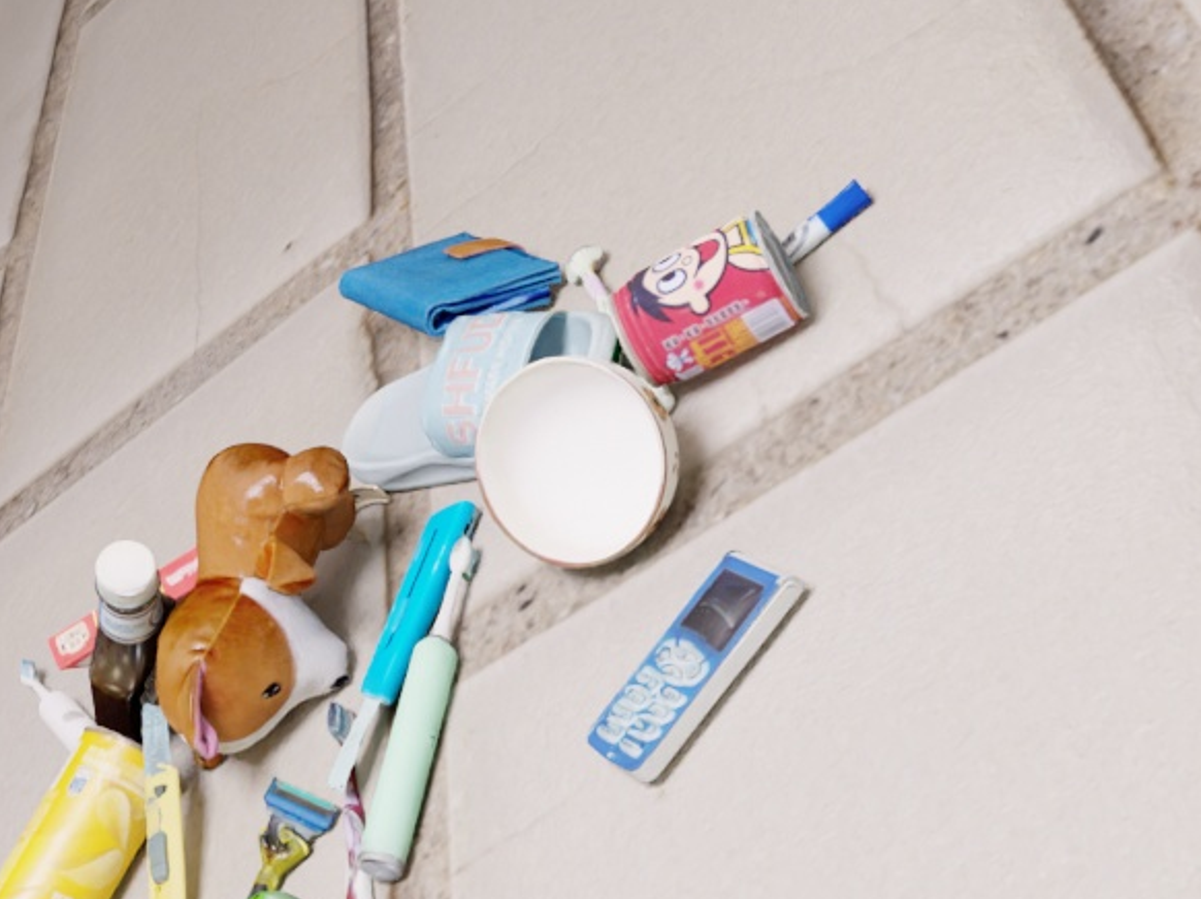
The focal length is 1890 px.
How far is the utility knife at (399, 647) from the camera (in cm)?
110.1
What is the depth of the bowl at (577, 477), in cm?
103.0
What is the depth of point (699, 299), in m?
1.009
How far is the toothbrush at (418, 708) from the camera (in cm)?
105.7
